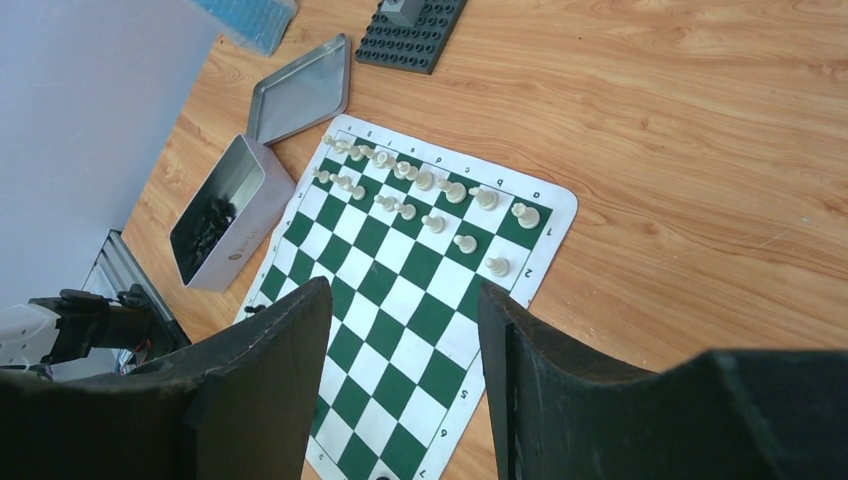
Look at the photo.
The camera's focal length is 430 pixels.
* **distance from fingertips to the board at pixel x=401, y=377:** 10.2 inches.
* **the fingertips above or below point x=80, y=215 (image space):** Below.
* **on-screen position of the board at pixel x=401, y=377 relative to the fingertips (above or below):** Below.
